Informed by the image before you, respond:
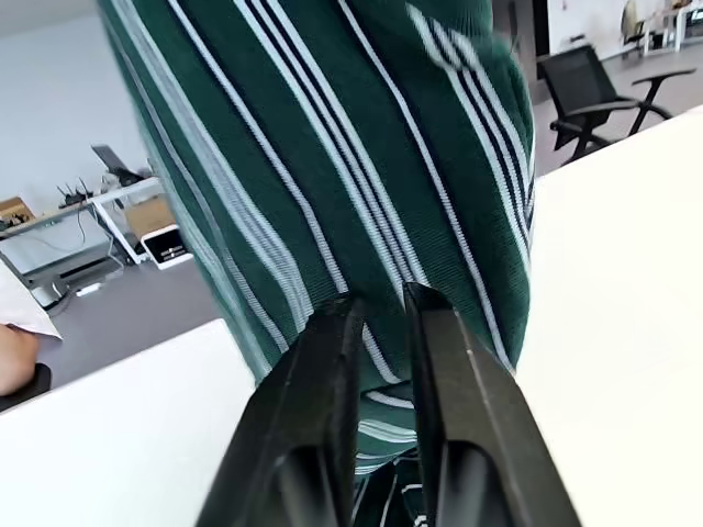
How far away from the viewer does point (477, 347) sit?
0.214ft

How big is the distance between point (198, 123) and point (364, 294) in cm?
7.7

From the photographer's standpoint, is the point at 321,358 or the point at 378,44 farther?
the point at 378,44

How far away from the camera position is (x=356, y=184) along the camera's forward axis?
0.103 metres

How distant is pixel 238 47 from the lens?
0.332ft

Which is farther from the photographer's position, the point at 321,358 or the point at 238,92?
the point at 238,92

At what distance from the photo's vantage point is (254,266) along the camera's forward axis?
0.113 m

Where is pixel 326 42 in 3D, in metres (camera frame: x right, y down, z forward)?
(-0.012, -0.072, 0.101)

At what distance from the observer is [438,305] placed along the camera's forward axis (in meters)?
0.082

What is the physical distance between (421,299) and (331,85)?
7.3 centimetres

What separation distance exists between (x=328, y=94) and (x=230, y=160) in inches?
1.49

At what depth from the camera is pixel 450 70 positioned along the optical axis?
0.314 feet

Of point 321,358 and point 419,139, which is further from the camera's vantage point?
point 419,139

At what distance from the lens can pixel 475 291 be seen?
10.6 cm

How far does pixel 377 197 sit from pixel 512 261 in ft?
0.156

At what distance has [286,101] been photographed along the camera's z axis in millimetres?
104

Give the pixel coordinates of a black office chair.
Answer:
(599, 94)

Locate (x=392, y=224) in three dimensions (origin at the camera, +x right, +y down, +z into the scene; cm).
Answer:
(0.8, -1.8, 10.5)
